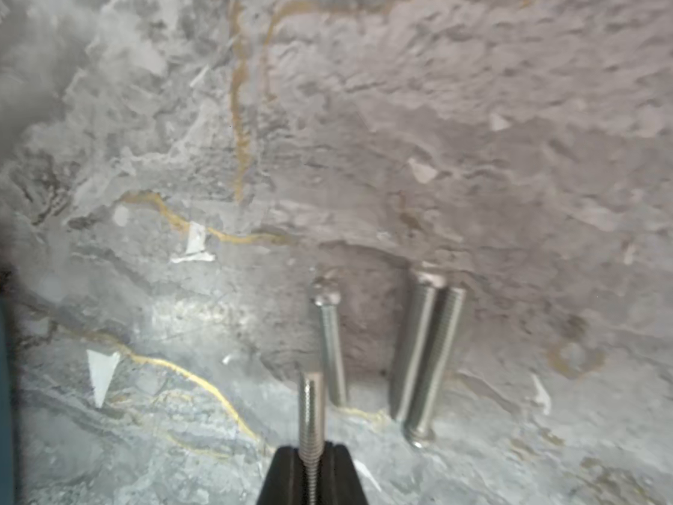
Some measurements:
Please estimate the fingertips' distance from the screw at (416, 430). Answer in centimeters. Roughly is fine.
3 cm
